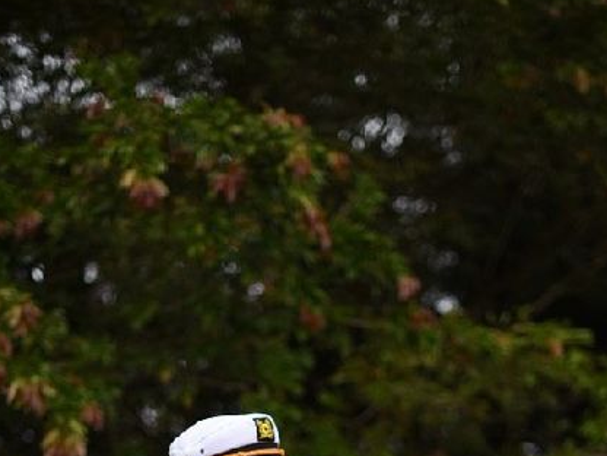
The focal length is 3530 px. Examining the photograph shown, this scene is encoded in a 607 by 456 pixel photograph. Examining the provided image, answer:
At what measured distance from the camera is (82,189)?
1497 centimetres

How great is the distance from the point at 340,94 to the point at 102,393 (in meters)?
3.84

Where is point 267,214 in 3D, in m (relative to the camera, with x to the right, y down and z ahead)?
(-0.15, -0.06, 15.16)

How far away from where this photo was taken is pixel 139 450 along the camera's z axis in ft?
57.9

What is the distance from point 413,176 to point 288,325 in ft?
11.4

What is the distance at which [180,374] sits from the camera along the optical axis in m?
16.8

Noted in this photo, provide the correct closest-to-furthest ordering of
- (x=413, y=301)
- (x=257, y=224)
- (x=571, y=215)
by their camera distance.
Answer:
(x=257, y=224), (x=413, y=301), (x=571, y=215)

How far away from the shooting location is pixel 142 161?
1427cm

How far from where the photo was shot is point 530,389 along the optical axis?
62.1 feet

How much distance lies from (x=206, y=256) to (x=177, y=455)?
6.85 metres

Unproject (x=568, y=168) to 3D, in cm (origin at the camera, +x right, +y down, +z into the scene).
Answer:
(149, -33, 1982)

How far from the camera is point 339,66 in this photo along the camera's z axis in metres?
18.1

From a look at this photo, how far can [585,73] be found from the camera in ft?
56.1

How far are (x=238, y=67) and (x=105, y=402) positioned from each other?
3.20 meters

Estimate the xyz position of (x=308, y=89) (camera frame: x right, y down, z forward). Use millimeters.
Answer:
(26, -708, 18124)

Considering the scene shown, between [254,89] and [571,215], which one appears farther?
[571,215]

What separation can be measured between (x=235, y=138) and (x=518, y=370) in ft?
11.0

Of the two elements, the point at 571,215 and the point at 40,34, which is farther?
the point at 571,215

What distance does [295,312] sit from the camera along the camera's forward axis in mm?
16407

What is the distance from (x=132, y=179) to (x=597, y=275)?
867 cm

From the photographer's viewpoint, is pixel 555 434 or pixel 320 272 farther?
pixel 555 434

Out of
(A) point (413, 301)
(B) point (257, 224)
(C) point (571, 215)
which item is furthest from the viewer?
(C) point (571, 215)

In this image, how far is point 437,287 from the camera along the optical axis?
2322 centimetres
